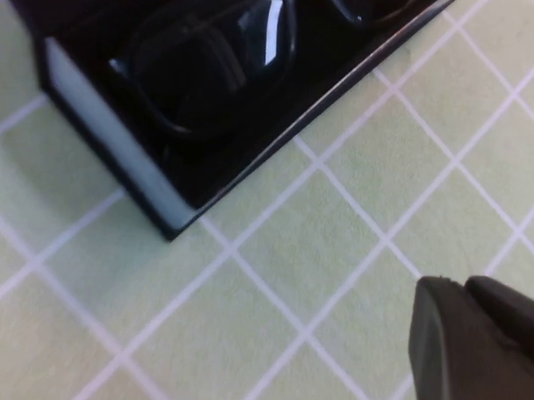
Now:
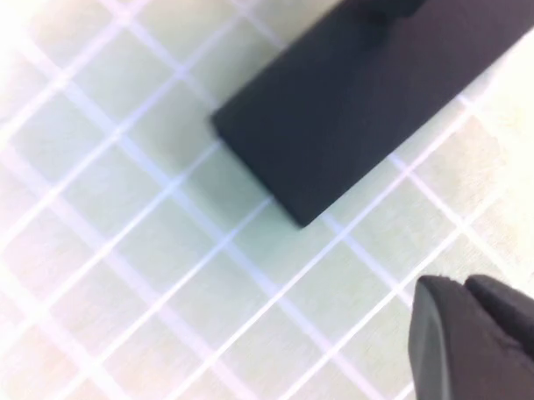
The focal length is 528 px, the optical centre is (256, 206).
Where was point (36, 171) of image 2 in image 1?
out of view
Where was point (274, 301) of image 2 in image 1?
[116, 371]
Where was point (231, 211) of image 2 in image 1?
[48, 225]
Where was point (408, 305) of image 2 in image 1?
[316, 363]
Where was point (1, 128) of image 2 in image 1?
out of view
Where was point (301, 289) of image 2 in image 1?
[161, 349]
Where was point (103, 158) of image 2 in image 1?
out of view
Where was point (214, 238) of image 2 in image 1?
[14, 269]
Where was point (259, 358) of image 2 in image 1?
out of view
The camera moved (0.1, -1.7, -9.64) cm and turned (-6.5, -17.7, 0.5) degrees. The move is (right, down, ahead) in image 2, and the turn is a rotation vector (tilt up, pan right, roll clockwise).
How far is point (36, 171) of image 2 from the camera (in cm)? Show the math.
Match in image 1: out of view, so can't triangulate
Estimated depth ~ 28.6 cm
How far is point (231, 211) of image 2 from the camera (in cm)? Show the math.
Match in image 1: (48, 225)
Lens distortion: small
Corrected for the turn = (48, 225) rotated by (6.5, 17.7, -0.5) degrees = (221, 166)
Shift in y = 166 - 211 = -45 px
Pixels from centre = 166 - 206 = -40 px
Depth = (focal length * move down - pixels from centre * move ahead) / shift = (528 * (-1.7) - (-40) * (-9.64)) / (-45) = (-897.6 - 385.6) / (-45) = -1283.2 / (-45) = 28.5 cm
